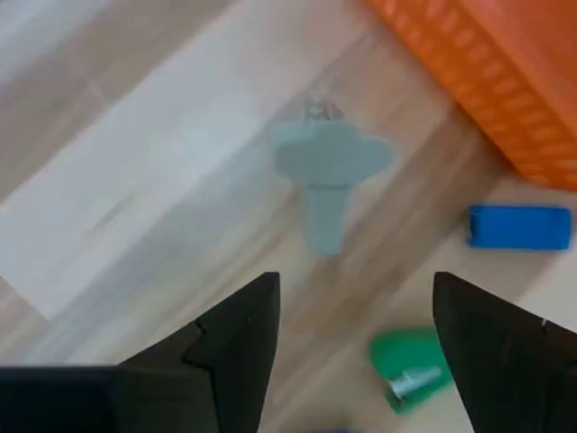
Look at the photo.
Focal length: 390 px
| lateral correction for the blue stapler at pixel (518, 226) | right |
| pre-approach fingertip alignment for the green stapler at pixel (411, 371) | 2 cm to the right, then 5 cm down |
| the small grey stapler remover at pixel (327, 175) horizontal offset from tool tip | 1 cm to the left |
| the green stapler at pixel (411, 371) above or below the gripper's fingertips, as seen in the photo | below |
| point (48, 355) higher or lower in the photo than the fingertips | lower |
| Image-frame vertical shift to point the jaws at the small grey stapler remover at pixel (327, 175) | up |
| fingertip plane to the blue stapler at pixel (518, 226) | 5 cm |
